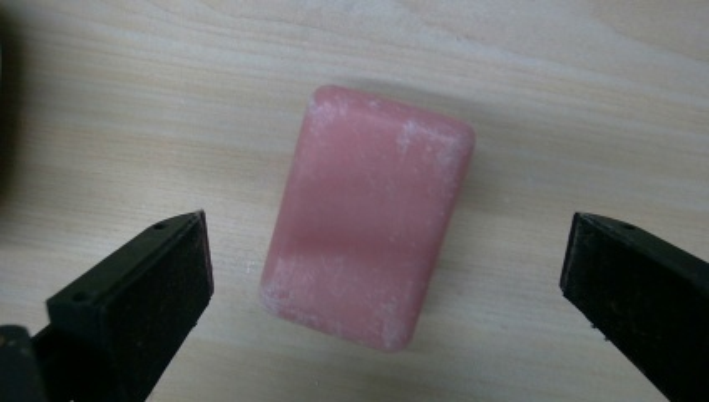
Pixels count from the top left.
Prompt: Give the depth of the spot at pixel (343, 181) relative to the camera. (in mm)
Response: 110 mm.

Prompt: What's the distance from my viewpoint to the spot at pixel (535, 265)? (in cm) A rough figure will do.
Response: 14 cm.

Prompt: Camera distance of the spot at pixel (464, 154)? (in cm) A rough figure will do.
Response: 11 cm.

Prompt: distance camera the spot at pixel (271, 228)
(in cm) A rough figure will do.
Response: 14 cm.

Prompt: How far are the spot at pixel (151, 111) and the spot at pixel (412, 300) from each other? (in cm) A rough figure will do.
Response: 12 cm.

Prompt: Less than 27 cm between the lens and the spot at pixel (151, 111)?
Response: Yes.

